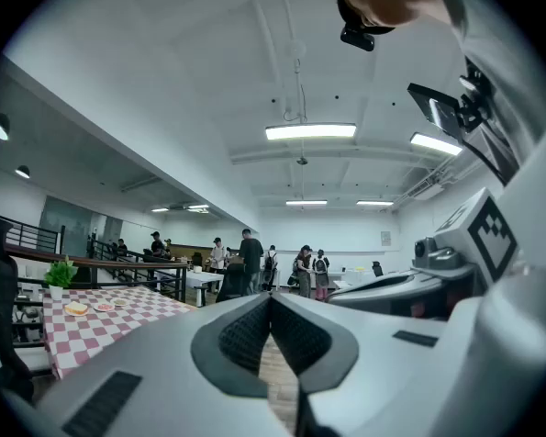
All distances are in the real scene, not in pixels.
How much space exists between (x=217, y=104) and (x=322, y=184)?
3.54m

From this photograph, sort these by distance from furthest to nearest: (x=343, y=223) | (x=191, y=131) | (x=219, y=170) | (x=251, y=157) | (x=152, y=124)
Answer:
(x=343, y=223) → (x=251, y=157) → (x=219, y=170) → (x=191, y=131) → (x=152, y=124)

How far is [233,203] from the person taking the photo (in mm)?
3390

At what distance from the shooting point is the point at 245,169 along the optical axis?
3.63 m

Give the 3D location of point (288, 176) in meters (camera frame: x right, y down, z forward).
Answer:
(0.459, -1.224, 3.970)

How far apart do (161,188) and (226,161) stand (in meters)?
3.16

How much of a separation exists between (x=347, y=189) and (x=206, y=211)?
5341mm

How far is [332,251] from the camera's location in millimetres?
4887

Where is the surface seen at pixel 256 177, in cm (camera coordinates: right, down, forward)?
(-48.4, -121.9, 401.9)

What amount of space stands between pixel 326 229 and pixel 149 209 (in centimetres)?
745.7

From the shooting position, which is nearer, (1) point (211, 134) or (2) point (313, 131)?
(2) point (313, 131)

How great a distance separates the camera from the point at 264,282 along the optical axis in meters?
4.46

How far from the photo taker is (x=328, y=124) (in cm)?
153.4

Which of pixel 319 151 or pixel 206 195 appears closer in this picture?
pixel 206 195

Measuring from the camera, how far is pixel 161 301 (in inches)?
32.84

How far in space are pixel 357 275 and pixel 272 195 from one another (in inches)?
138.13

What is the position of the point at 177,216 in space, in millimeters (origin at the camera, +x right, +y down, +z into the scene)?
(-4343, -145, 5532)

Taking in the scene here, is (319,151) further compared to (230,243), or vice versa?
(230,243)

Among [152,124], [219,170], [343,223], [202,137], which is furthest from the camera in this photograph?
[343,223]

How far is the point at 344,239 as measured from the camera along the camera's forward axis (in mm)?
4937

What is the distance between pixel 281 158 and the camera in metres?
3.05

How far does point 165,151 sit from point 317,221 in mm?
5045

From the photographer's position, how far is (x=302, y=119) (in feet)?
5.63
